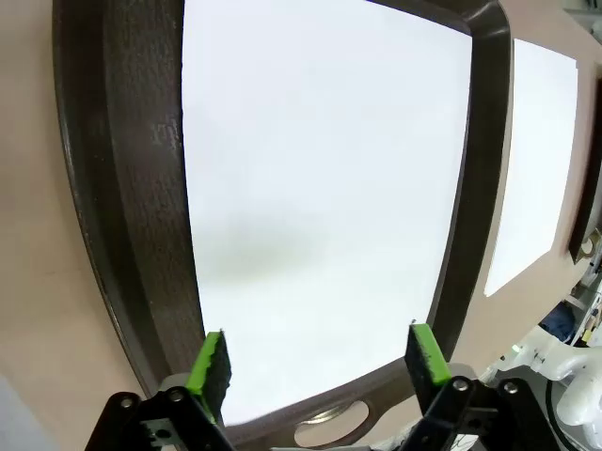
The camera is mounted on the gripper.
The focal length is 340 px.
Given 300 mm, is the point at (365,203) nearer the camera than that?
Yes.

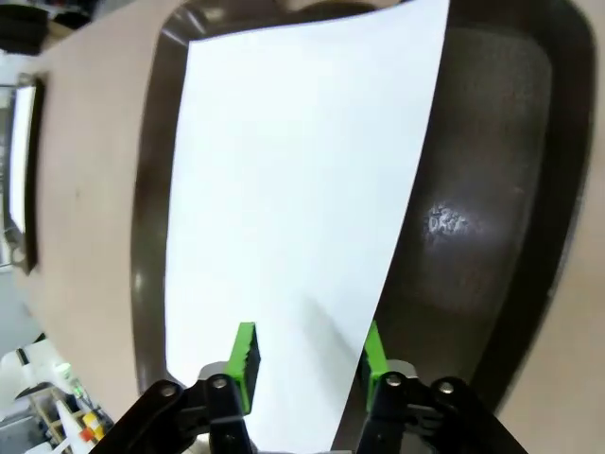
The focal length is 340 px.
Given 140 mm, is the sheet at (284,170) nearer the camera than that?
No.

